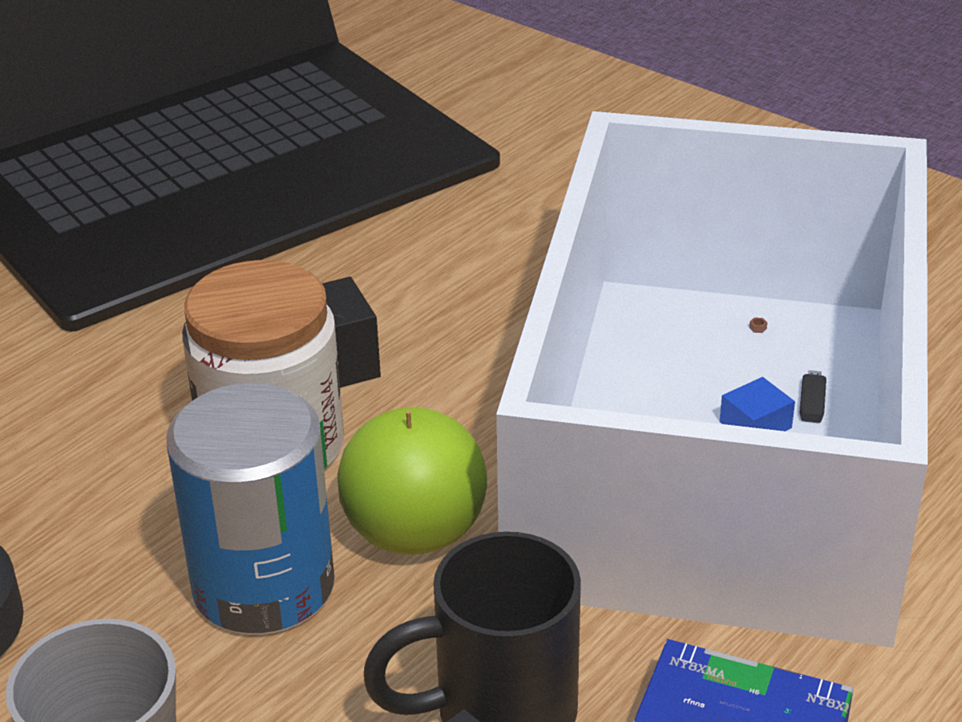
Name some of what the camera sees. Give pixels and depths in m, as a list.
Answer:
- nut (757, 325): 1.045 m
- can (252, 507): 0.798 m

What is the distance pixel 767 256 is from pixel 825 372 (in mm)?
89

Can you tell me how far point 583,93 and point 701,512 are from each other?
0.566m

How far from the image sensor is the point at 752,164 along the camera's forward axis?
1.021 meters

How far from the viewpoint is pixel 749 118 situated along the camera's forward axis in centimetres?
126.9

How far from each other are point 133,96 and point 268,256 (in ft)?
0.756

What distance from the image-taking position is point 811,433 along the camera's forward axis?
969 mm

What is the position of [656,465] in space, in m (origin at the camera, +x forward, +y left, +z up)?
(0.801, -0.083, -0.050)

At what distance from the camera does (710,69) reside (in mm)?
3181

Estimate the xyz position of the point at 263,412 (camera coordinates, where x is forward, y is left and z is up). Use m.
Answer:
(0.822, 0.106, -0.025)

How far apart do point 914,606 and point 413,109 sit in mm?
578

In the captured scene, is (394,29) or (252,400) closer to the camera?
(252,400)

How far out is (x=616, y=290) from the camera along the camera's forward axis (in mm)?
1086

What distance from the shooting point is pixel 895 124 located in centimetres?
300.2

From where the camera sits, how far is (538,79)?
1.324 meters

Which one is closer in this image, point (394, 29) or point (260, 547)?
point (260, 547)

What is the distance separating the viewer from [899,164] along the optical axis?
1.001 m
